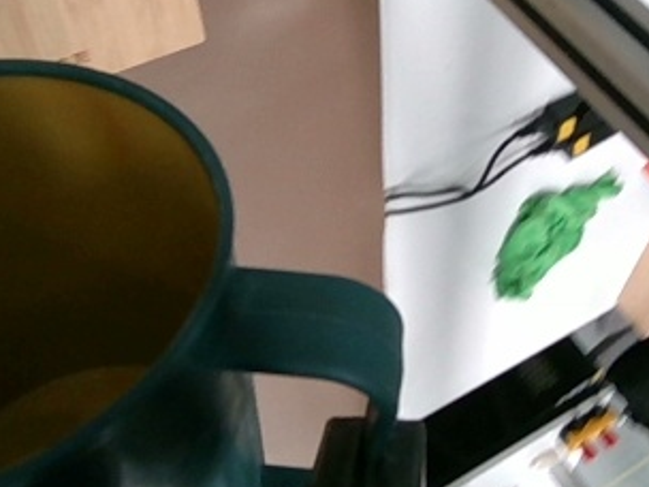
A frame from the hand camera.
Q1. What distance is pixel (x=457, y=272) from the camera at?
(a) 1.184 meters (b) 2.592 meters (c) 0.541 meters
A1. (a) 1.184 meters

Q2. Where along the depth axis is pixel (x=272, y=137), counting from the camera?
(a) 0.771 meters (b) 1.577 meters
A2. (a) 0.771 meters

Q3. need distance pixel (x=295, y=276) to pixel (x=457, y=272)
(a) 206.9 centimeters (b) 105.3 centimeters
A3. (b) 105.3 centimeters

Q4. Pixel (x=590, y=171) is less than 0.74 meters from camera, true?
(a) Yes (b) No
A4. (b) No

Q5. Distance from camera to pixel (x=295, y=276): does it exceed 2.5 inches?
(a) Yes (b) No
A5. (a) Yes

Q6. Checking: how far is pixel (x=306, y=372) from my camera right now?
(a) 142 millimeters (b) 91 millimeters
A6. (a) 142 millimeters

